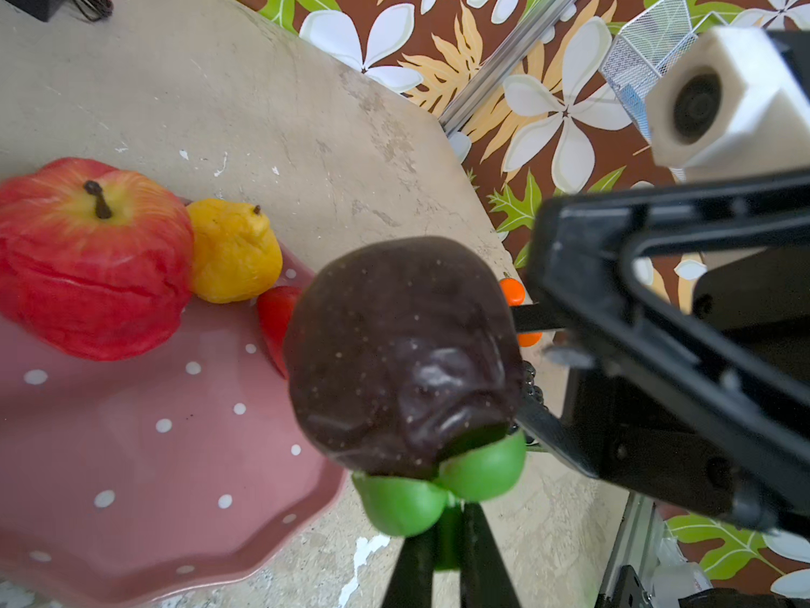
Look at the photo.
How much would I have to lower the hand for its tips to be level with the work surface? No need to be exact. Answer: 149 millimetres
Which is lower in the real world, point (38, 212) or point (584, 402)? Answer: point (38, 212)
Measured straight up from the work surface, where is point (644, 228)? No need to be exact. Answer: 221 millimetres
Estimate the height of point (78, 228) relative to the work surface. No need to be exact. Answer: 76 millimetres
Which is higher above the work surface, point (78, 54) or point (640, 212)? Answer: point (640, 212)
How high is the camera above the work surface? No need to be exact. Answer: 224 millimetres
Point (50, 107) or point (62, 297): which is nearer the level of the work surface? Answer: point (50, 107)
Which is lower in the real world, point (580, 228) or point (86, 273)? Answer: point (86, 273)
